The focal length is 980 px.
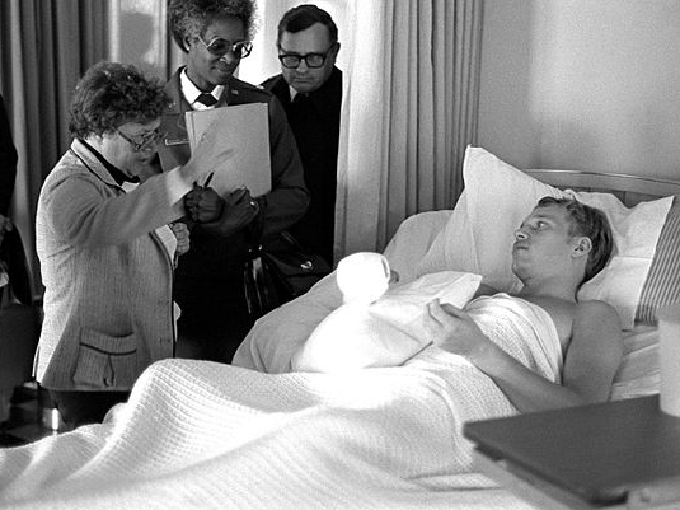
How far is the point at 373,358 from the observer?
2.08 meters

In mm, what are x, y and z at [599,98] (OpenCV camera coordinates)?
(809, -488, 3051)

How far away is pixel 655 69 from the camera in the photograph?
2885 mm

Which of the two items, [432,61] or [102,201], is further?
[432,61]

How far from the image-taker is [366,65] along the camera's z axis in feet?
10.3

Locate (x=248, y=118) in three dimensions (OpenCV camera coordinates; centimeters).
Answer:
(-25, -37, 269)

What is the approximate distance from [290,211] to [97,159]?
2.31 ft

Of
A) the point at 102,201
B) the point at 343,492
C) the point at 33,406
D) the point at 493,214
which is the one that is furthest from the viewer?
the point at 33,406

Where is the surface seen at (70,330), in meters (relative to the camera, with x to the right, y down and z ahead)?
(-0.61, 0.17, 2.22)

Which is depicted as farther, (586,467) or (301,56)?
(301,56)

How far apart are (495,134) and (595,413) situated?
2.28 m

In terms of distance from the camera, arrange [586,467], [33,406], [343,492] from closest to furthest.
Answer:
1. [586,467]
2. [343,492]
3. [33,406]

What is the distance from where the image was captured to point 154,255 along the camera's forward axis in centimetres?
229

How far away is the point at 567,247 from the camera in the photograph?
2416mm

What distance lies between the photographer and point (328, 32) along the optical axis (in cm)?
297

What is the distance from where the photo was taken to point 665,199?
265 cm

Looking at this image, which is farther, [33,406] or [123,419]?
[33,406]

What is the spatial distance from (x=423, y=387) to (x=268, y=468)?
415 millimetres

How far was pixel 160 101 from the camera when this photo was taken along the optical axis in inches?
90.9

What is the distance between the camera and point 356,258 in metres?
2.18

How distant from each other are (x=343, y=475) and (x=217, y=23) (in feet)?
4.80

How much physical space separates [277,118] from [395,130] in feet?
1.77

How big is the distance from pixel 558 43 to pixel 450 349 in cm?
162
